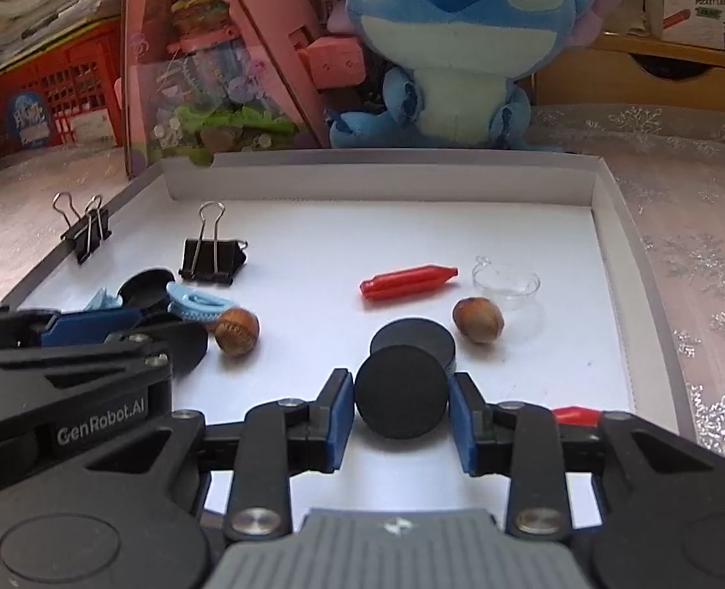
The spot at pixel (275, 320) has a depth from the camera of 8.7 inches.
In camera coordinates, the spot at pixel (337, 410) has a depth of 4.5 inches.
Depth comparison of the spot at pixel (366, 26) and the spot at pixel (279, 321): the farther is the spot at pixel (366, 26).
